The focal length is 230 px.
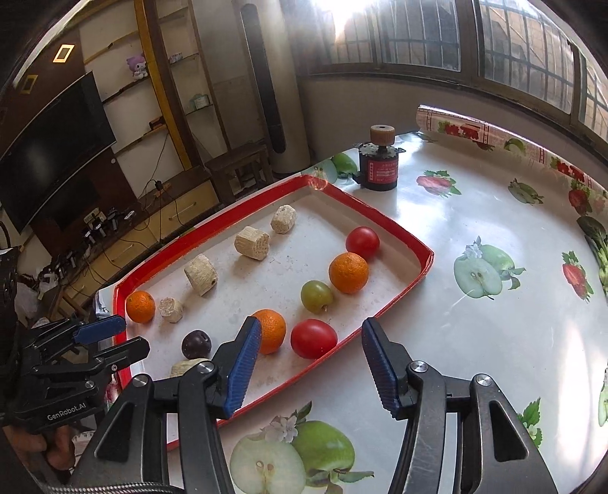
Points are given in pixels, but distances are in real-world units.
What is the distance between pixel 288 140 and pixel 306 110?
384mm

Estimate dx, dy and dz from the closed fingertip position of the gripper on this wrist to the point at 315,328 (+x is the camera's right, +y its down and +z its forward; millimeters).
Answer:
(3, 11, 33)

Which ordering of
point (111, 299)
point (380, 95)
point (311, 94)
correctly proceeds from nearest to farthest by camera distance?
1. point (111, 299)
2. point (380, 95)
3. point (311, 94)

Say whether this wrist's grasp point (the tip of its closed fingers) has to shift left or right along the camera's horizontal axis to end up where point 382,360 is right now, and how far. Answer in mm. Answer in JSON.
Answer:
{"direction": "right", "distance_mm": 28}

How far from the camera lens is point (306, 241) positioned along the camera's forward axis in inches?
10.15

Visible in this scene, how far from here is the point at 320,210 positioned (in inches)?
11.35

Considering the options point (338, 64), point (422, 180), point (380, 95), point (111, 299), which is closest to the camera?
point (111, 299)

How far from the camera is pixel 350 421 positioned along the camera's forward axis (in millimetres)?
136

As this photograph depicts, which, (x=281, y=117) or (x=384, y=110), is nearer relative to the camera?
(x=384, y=110)

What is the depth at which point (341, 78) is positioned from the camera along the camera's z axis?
131.4 cm

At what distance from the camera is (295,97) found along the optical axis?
1.53 m

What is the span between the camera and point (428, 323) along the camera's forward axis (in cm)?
17.7

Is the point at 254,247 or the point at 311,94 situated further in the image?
the point at 311,94

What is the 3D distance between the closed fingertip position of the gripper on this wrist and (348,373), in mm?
65

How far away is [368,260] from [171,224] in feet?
5.49

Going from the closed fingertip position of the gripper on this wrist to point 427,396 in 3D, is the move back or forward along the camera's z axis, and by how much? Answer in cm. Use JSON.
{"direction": "back", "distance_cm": 6.9}

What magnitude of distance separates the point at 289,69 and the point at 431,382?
199.5 centimetres

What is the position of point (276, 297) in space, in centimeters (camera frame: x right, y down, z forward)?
(-3.1, 3.3, 21.4)

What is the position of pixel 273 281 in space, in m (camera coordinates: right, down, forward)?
(-0.036, 0.019, 0.228)

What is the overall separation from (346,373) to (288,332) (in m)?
0.06

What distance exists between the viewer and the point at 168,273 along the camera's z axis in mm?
254

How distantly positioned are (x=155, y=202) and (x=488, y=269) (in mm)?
1881

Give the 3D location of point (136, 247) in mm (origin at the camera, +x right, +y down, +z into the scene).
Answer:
(-1281, -105, 1380)

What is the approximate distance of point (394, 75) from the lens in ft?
3.36

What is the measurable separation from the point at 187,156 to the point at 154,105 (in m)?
0.57

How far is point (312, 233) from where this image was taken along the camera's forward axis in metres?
0.26

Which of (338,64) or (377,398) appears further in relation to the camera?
(338,64)
